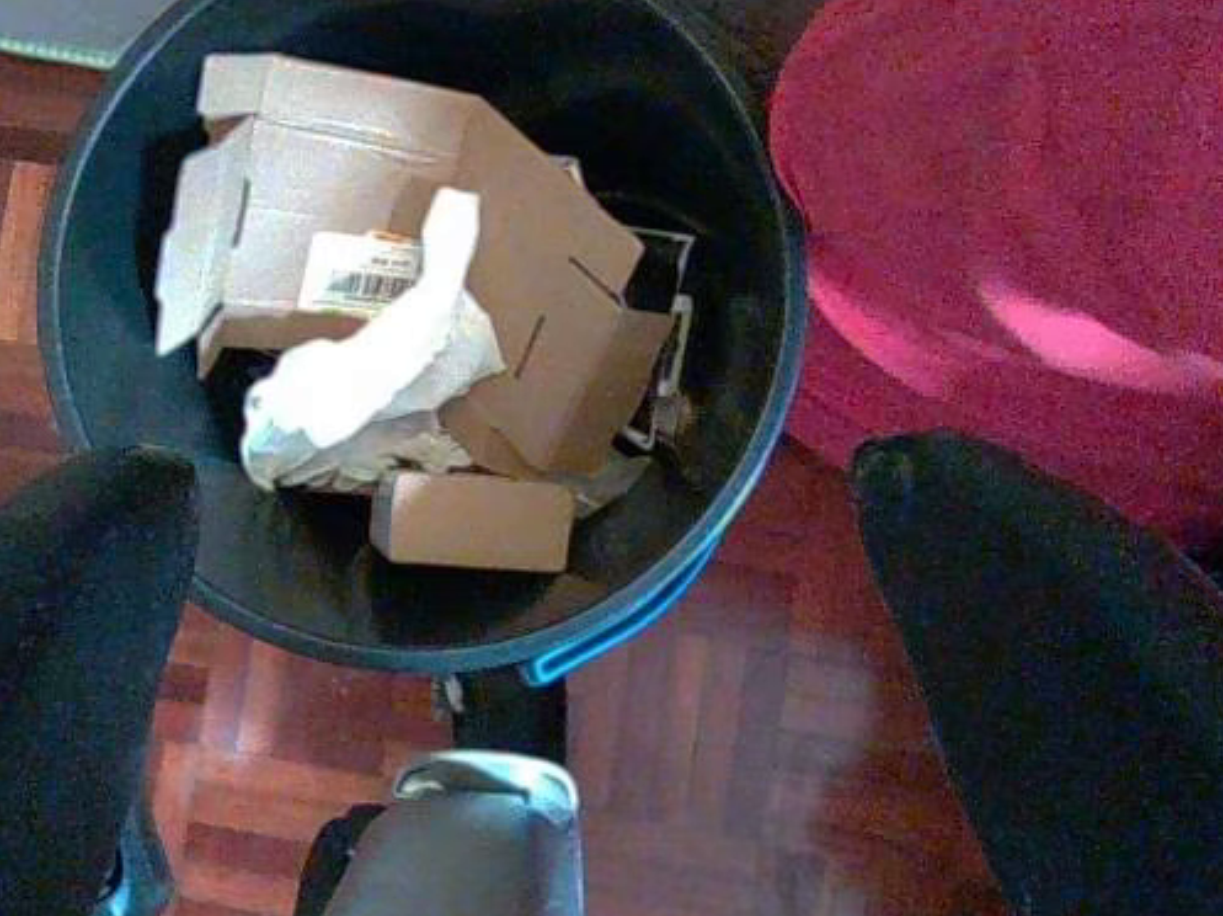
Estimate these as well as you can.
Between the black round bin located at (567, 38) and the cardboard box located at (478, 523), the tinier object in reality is the cardboard box.
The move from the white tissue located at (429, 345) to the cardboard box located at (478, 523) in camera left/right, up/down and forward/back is 2.2 cm to the right, 7.5 cm down and 2.4 cm back.
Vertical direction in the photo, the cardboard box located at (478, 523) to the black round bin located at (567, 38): up.
